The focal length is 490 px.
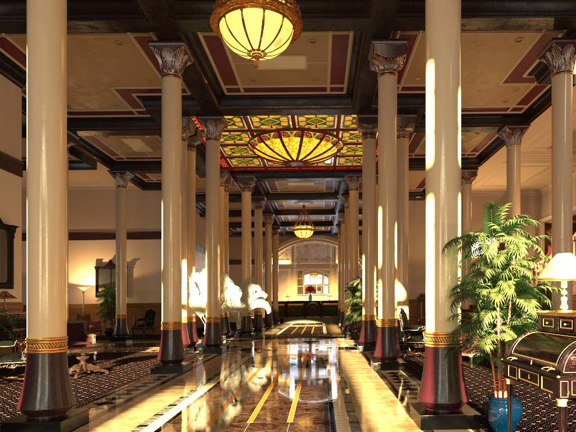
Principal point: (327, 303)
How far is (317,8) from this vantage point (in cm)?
799

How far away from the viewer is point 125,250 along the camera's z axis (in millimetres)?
17042

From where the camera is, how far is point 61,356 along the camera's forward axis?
4824 millimetres

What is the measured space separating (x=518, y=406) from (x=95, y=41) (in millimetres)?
9750

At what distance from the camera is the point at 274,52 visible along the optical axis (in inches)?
252

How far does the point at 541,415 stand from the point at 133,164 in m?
15.9

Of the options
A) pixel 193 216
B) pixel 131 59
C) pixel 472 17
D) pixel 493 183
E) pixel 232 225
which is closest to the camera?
pixel 472 17

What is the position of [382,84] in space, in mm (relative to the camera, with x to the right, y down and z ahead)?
(955, -3973, 8870)

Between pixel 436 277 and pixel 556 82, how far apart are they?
6.41 metres

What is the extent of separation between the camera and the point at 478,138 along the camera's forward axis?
49.1 ft

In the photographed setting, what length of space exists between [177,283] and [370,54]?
5484 millimetres

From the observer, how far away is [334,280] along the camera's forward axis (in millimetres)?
34023

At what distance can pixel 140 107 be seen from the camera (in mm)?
12305

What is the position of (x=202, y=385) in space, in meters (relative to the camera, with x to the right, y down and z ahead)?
(-1.87, 1.24, 7.43)

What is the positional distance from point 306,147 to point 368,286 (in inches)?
193

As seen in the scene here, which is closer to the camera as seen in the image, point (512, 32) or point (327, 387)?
point (327, 387)

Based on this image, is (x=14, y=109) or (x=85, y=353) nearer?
(x=85, y=353)

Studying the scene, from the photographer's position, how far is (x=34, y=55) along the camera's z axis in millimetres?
4701

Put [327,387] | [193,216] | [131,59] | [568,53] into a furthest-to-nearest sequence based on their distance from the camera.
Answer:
[193,216] → [131,59] → [568,53] → [327,387]

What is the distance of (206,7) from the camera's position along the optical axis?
797cm

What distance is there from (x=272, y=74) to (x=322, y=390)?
24.2ft

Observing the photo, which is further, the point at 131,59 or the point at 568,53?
the point at 131,59

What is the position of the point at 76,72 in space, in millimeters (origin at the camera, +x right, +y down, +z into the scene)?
(-5389, -4907, 10394)
